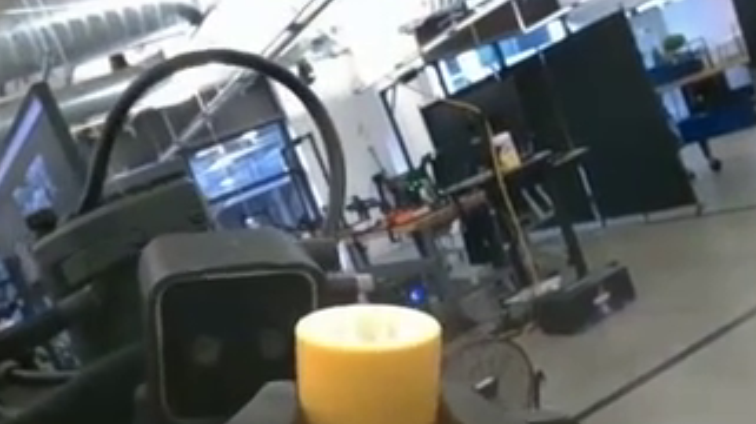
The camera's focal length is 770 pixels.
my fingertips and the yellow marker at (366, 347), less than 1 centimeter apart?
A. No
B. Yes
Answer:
A
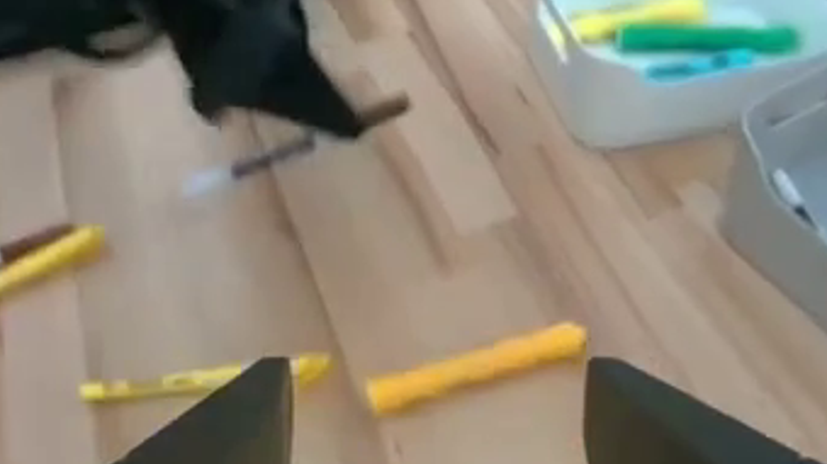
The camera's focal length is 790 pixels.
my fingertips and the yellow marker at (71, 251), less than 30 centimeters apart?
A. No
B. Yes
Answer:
A
